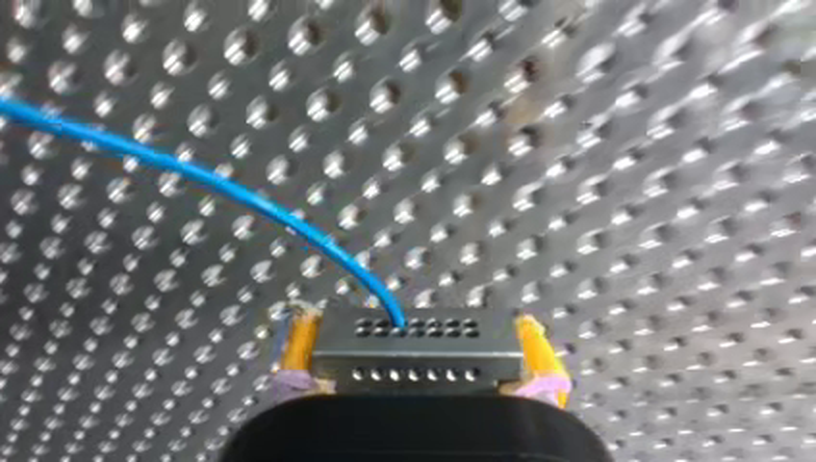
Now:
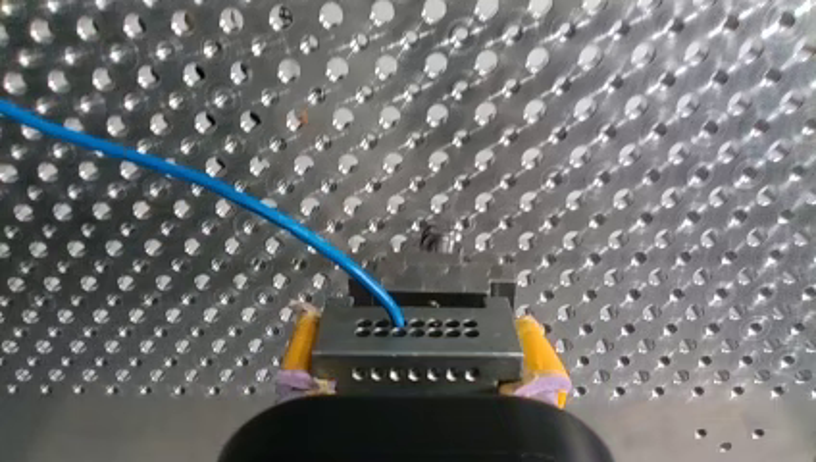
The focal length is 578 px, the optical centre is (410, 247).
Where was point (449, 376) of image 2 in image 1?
moved
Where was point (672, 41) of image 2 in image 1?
out of view
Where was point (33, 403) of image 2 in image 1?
out of view
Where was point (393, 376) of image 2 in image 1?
moved
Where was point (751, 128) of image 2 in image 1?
out of view
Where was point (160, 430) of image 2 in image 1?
out of view
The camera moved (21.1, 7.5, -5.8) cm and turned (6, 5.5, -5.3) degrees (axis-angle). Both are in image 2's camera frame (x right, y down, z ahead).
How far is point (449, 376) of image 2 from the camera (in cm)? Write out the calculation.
In image 1: it moved, so can't triangulate
Estimated depth ≈ 13.0 cm
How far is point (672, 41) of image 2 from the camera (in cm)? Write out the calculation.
In image 1: out of view, so can't triangulate
Estimated depth ≈ 22.2 cm
